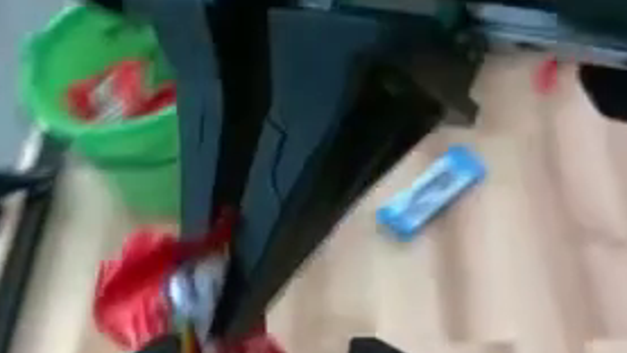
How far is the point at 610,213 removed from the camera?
55.4 centimetres

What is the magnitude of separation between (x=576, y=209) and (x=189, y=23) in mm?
449

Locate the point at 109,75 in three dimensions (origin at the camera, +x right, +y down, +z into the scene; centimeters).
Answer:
(-16.3, -8.0, 57.4)

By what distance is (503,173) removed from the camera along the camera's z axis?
58.7 cm

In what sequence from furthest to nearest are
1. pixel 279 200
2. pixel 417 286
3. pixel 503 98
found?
pixel 503 98 > pixel 417 286 > pixel 279 200

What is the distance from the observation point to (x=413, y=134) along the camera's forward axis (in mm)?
181

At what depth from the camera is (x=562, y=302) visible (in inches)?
20.14

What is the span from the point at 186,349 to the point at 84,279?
43.9 centimetres

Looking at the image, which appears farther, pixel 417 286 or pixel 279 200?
pixel 417 286

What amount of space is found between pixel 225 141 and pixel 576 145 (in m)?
0.48

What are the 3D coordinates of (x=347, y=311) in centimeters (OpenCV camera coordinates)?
(2.2, 9.6, 52.1)

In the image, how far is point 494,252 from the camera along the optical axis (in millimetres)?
542

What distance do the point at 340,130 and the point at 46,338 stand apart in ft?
1.46

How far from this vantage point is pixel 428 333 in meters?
0.50

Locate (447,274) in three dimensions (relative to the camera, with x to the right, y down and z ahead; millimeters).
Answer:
(92, 70, 533)

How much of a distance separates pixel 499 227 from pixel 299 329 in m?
0.16

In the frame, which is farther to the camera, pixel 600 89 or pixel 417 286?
pixel 417 286

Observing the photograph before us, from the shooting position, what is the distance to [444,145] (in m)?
0.61

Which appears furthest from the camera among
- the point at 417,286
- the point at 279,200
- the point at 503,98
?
the point at 503,98

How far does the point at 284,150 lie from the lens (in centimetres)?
16.1

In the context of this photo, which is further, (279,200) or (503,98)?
(503,98)

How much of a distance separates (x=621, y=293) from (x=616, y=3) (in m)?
0.43

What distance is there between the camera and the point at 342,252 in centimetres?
55.4
